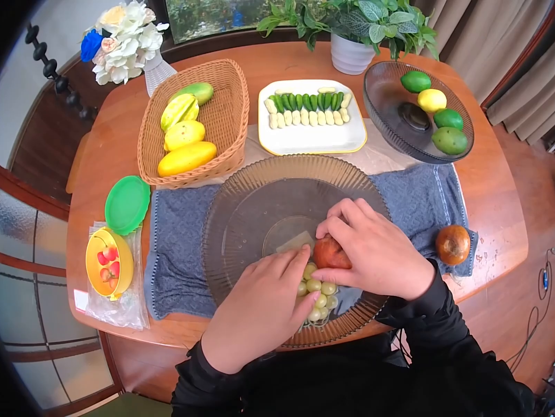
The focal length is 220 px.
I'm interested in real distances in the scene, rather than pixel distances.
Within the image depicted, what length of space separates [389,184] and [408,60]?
20.48 inches

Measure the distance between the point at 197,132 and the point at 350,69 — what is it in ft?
1.314

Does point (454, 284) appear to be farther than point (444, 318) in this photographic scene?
Yes

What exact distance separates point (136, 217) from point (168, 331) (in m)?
0.224

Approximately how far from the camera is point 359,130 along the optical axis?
362 millimetres

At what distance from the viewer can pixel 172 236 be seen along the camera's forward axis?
1.178 feet

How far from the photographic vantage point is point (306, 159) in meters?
0.306

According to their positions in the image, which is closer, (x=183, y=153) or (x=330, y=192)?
(x=183, y=153)

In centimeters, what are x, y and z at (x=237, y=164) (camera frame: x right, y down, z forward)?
(-7.2, -7.6, 37.0)

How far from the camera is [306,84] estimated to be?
0.408m

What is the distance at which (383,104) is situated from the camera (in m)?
0.355

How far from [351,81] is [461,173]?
358mm

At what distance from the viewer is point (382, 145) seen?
38.7 centimetres

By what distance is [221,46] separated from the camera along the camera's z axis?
1.884ft

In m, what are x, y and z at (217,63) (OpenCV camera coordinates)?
(-0.148, -0.326, 0.395)

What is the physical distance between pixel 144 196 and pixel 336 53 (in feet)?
1.773

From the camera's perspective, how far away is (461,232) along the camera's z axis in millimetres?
256

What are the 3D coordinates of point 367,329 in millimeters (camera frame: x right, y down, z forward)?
(146, 208, 298)

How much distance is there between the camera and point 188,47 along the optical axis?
21.47 inches

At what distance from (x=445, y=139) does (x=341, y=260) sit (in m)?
0.284
